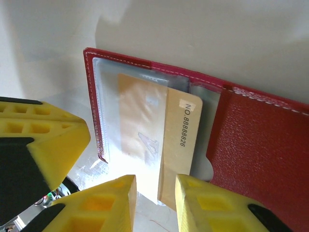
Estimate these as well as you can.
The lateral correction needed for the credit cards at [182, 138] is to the right.
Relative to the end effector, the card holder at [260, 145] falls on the right.
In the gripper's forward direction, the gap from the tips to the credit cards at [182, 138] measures 1.6cm.
